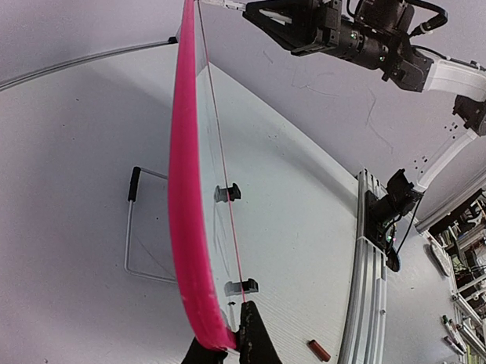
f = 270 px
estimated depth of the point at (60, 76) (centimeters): 40.3
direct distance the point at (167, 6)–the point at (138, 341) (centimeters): 79.4
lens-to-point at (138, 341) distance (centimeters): 23.2
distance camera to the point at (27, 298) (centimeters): 19.1
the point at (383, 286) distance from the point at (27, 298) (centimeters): 60.3
